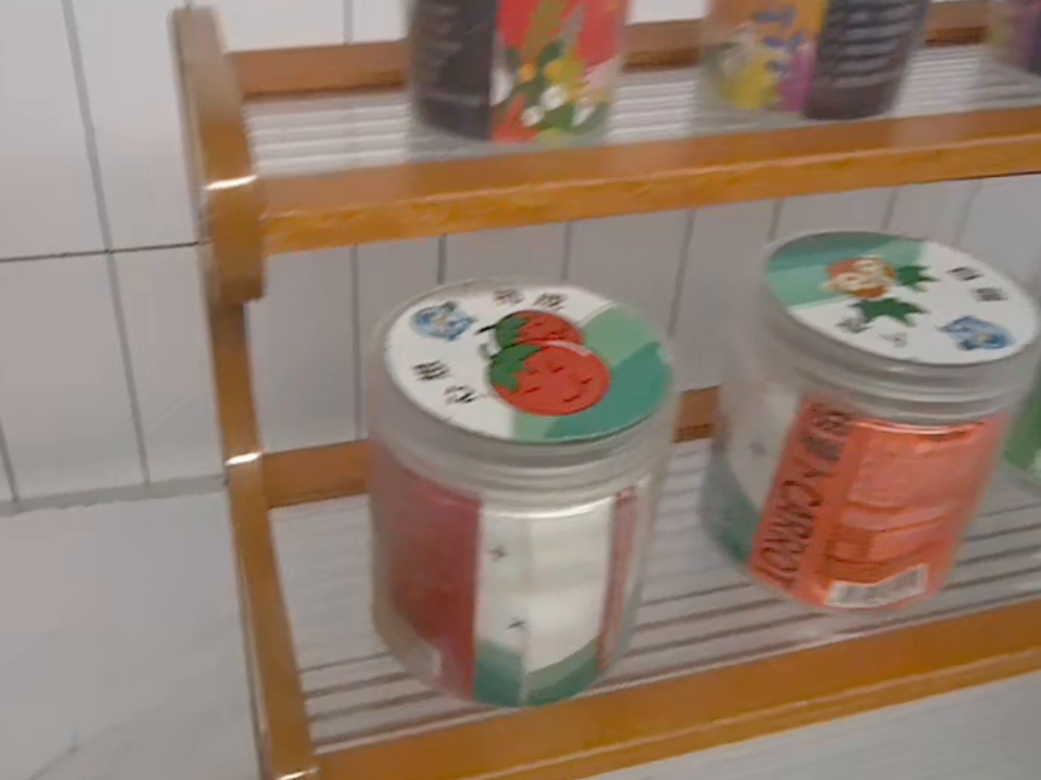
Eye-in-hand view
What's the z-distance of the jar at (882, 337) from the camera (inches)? 10.4 inches
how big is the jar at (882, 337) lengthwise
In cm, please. 10.5 centimetres
